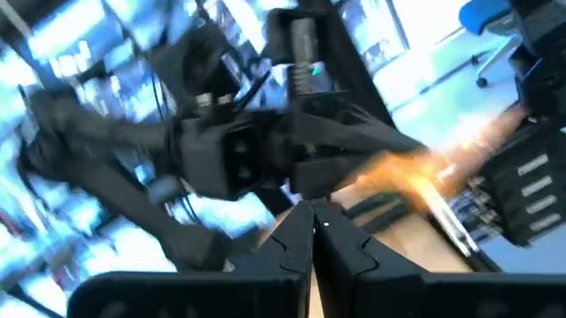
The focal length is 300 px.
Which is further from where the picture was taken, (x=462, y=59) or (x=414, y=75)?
(x=414, y=75)

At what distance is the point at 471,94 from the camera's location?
7.202 feet

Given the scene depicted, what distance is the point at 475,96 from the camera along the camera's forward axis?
84.51 inches

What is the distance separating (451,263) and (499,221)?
0.620 feet

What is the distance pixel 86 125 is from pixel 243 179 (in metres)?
0.27

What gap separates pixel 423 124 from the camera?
2275mm

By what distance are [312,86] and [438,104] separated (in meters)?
2.51

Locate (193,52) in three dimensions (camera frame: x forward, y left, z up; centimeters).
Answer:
(24.3, 7.3, 8.8)

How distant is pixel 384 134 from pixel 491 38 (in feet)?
8.88

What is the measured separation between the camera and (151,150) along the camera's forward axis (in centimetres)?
32.9

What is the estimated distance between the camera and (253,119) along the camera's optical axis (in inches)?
8.48

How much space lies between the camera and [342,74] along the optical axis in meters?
0.36

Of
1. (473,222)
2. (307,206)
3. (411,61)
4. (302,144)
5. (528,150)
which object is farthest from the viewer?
(411,61)

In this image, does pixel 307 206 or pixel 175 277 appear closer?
pixel 175 277

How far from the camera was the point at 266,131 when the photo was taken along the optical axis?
21.4 centimetres

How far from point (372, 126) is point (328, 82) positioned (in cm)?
19.9

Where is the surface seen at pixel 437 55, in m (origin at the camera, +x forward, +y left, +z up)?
(2.845, -1.508, 1.007)

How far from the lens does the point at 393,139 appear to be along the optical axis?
0.548 ft

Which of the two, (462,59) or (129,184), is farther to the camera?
(462,59)

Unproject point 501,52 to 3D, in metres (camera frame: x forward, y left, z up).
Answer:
(1.980, -1.490, 0.730)

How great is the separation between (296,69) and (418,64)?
315.7 cm

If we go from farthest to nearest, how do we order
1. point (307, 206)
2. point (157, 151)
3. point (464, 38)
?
point (464, 38) → point (157, 151) → point (307, 206)

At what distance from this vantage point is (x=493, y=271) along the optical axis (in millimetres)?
338
